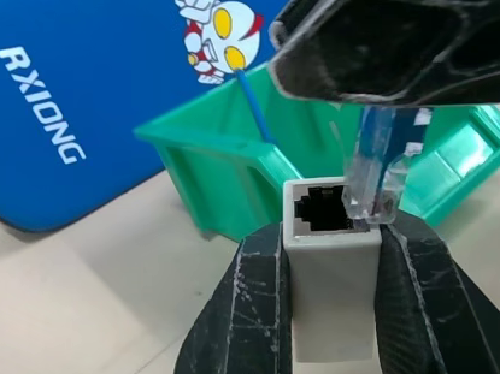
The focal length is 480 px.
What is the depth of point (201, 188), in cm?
25.2
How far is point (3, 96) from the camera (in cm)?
32.8
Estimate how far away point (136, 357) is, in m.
0.214
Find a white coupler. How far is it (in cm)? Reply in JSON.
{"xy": [327, 290], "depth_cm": 8.6}
